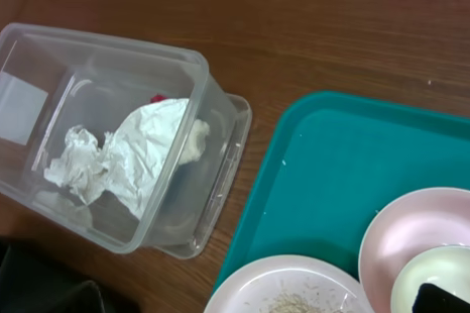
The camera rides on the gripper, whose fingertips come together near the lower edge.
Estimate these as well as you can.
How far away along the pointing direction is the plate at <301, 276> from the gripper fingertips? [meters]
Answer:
0.168 m
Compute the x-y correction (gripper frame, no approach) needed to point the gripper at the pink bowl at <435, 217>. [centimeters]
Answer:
14.1 cm to the right; 6.4 cm down
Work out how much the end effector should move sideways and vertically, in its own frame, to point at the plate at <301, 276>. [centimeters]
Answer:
4.0 cm to the right; 13.6 cm down
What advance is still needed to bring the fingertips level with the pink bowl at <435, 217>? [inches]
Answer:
6.0 in
